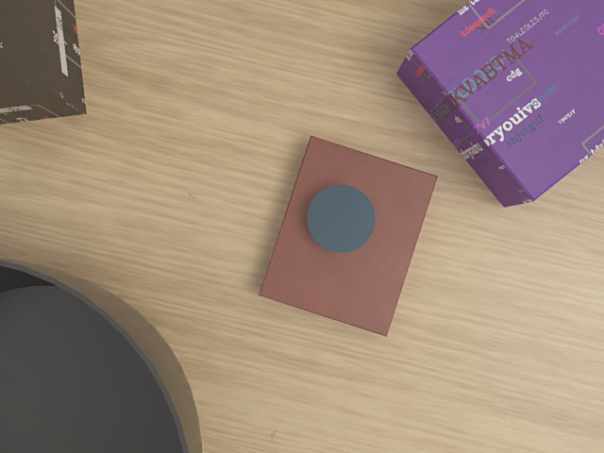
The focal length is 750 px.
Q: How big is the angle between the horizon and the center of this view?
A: about 88 degrees
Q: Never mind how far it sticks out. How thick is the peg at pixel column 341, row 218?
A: about 1.0 inches
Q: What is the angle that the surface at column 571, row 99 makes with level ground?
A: about 0 degrees
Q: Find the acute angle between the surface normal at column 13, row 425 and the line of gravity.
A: about 0 degrees
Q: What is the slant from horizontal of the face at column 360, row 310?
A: about 0 degrees
